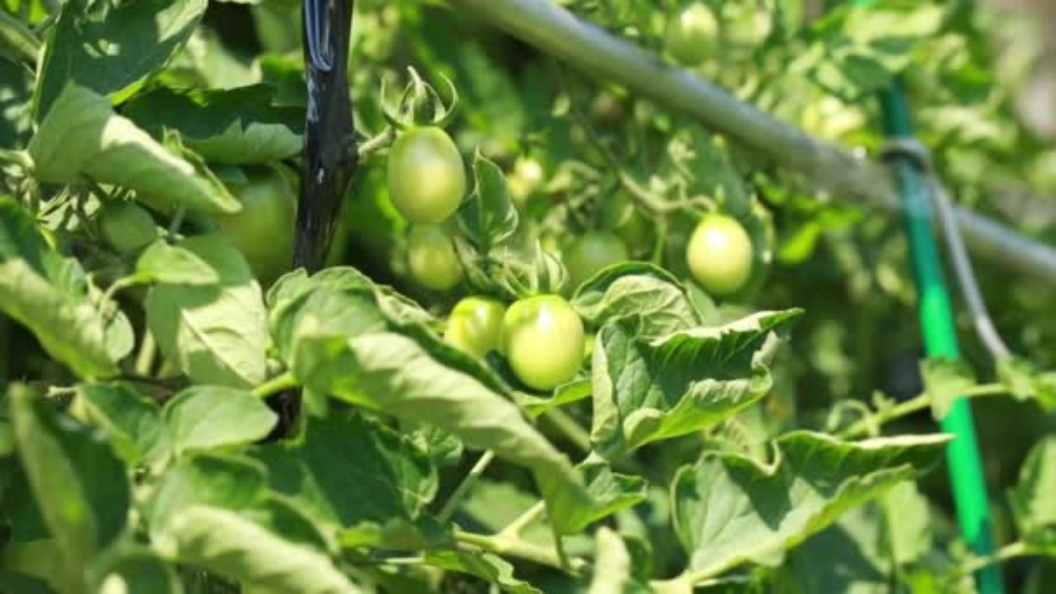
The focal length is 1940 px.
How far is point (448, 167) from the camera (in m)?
0.67
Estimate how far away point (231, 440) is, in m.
0.59
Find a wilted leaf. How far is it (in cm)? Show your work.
Pixel: (784, 494)
Edges: (676, 528), (947, 438)
Size in pixels = √((947 - 676)² + (528 - 438)²) = 286 px
Real size ≈ 10.5 cm
Distance = focal length · real size / size in pixels = 1940 · 10.5 / 286 = 71.2 cm
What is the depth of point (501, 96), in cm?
96.0
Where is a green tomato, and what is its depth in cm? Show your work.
Pixel: (263, 223)
Edges: (263, 169), (264, 283)
Size in pixels = √((264 - 263)² + (283 - 169)²) = 114 px
Real size ≈ 4.2 cm
Distance = focal length · real size / size in pixels = 1940 · 4.2 / 114 = 71.5 cm
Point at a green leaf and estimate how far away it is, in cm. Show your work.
Pixel: (440, 405)
Edges: (301, 339), (589, 499)
Size in pixels = √((589 - 301)² + (499 - 339)²) = 329 px
Real size ≈ 10.0 cm
Distance = focal length · real size / size in pixels = 1940 · 10.0 / 329 = 59.0 cm
